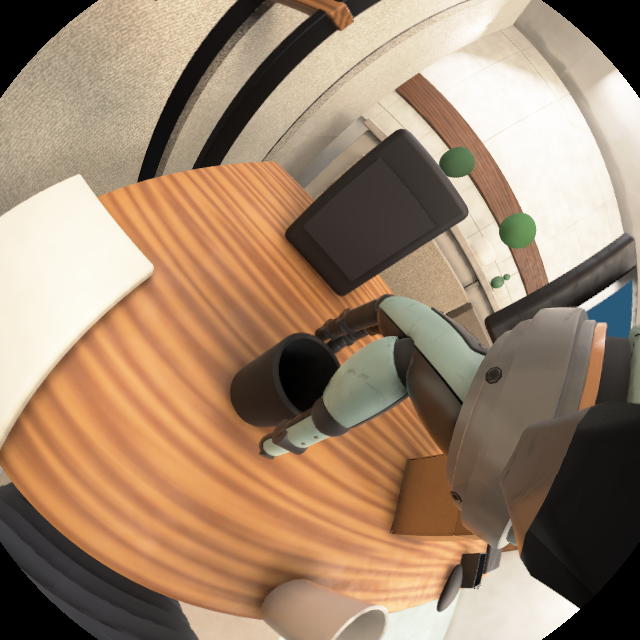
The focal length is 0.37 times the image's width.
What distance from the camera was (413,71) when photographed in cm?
79.0

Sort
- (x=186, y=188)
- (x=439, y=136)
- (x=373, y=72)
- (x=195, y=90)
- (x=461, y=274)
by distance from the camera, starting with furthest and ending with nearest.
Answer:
(x=439, y=136) > (x=461, y=274) > (x=373, y=72) > (x=195, y=90) > (x=186, y=188)

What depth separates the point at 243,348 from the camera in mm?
204

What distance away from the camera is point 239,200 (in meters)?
0.29

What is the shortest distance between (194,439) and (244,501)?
64 millimetres

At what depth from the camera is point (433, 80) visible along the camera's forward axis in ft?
3.11

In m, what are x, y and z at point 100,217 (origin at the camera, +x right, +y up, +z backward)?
(-0.192, 0.090, -0.127)

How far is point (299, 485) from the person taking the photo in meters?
0.18

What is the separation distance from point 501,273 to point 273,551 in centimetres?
237.9

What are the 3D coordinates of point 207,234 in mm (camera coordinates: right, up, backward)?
(-124, 94, -226)

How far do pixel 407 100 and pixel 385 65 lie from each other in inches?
28.43

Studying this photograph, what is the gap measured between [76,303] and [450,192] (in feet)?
1.16

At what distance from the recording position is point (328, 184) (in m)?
1.16

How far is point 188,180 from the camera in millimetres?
233

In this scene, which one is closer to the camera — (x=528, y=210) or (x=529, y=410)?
(x=529, y=410)

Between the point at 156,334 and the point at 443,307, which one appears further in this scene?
the point at 443,307

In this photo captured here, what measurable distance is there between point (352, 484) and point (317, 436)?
184 millimetres

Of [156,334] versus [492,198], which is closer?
[156,334]

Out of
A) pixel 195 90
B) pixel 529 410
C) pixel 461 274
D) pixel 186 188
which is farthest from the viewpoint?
pixel 461 274

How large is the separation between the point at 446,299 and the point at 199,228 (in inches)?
52.38

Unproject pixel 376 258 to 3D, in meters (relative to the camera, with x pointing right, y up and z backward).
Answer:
(0.071, 0.077, -0.281)

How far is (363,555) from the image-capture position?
16.9 centimetres

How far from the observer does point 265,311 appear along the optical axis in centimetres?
24.1
